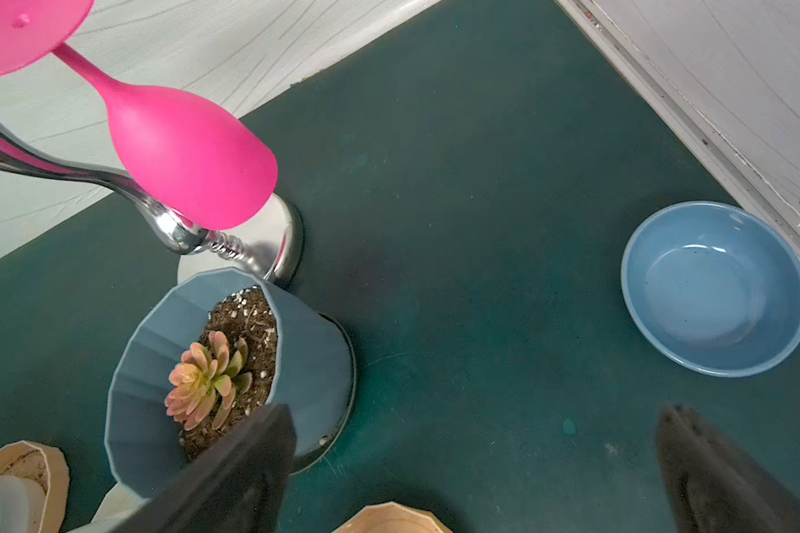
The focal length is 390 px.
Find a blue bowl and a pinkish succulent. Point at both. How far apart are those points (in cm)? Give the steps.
Blue bowl: pixel (715, 286), depth ≈ 30.9 cm
Pinkish succulent: pixel (208, 377), depth ≈ 27.8 cm
Offset in the image plane ≈ 39.1 cm
Depth offset = 30.9 − 27.8 = 3.1 cm
Total distance = √(offset in the image plane² + depth offset²) = √(39.1² + 3.1²) = 39.2 cm
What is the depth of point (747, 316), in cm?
29.4
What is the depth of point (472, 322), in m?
0.356
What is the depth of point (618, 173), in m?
0.378
